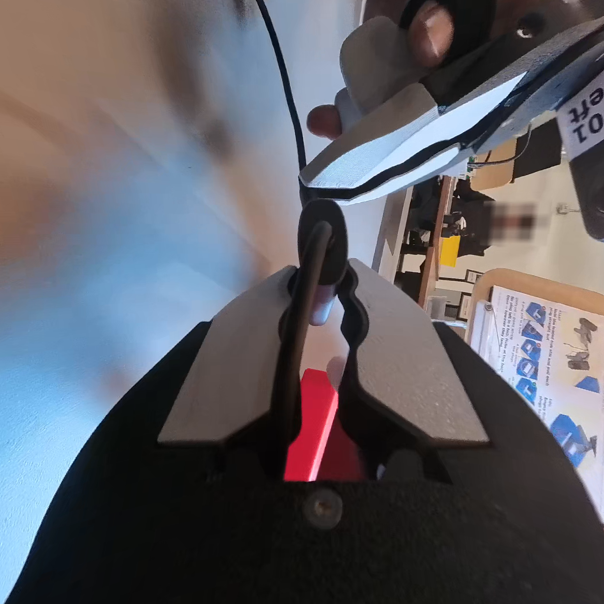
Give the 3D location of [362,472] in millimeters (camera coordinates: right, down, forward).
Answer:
(52, 138, 261)

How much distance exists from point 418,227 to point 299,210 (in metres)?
1.850

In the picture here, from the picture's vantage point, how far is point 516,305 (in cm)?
45.0

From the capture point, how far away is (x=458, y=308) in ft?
8.562

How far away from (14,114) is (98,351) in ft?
0.236

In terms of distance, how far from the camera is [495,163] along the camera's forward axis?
1659 mm

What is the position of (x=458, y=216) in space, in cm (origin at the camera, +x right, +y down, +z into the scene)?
(89.3, -49.4, 168.1)

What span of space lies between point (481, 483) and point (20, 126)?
0.134 m

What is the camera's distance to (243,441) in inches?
2.64

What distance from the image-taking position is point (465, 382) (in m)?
0.073

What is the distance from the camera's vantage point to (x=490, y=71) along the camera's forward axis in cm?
9.9

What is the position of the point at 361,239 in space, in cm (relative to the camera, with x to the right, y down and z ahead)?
(7.6, -7.8, 37.4)

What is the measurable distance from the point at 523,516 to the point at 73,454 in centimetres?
13.1

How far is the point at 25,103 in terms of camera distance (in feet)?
0.278

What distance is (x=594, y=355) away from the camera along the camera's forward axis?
43.6 cm

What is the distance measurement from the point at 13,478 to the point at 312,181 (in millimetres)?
135

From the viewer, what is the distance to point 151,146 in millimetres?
117

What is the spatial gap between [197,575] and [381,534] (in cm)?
2.6
